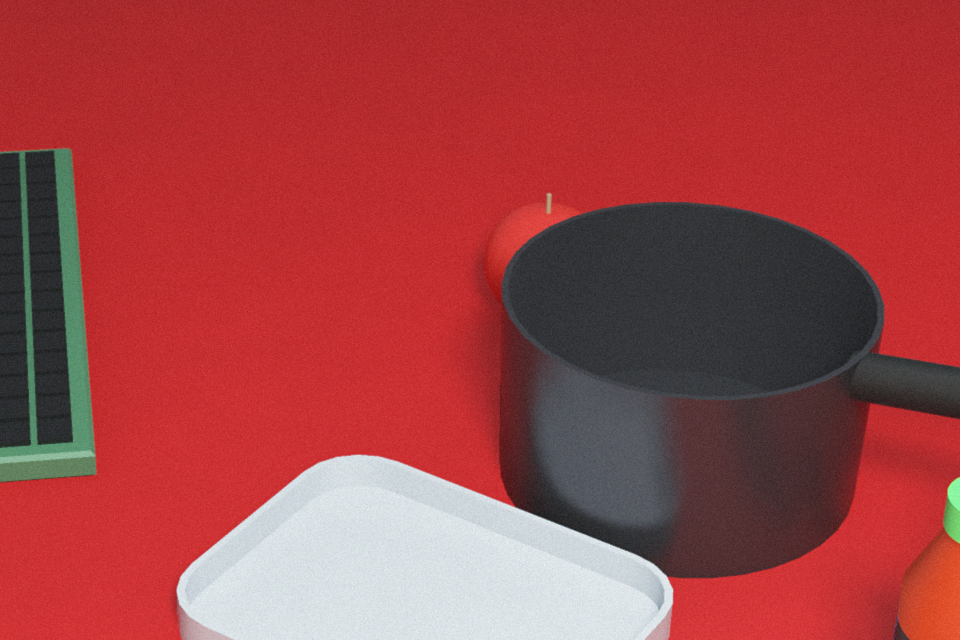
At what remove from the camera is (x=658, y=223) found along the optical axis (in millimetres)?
1146

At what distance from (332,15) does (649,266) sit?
0.452 m

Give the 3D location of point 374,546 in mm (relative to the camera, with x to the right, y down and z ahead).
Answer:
(-46, 99, 1059)

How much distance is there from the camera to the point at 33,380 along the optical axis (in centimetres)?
114.3

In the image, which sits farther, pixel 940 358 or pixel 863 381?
pixel 940 358

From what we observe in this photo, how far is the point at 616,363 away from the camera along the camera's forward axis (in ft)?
3.874

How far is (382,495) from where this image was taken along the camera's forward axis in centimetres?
109.2

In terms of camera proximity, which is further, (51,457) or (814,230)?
(814,230)

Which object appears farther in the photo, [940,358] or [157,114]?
[157,114]

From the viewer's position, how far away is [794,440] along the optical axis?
1.023m

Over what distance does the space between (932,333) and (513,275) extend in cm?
25.9

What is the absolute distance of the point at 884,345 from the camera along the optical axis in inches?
48.04

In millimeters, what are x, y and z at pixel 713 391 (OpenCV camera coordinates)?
(113, 35, 1172)

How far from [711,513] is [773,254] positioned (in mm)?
161

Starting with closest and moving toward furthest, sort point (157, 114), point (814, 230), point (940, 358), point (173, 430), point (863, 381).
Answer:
point (863, 381) → point (173, 430) → point (940, 358) → point (814, 230) → point (157, 114)

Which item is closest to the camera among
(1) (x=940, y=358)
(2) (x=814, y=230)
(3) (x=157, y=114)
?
(1) (x=940, y=358)

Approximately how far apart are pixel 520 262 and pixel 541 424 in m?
0.089

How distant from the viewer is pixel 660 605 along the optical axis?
1.024 m

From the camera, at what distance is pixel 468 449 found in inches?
44.50

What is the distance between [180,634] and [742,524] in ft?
0.800

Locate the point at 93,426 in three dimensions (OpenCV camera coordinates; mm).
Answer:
(-182, 50, 1137)

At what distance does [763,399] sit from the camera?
1.004 m

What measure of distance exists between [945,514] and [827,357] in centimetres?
26.7
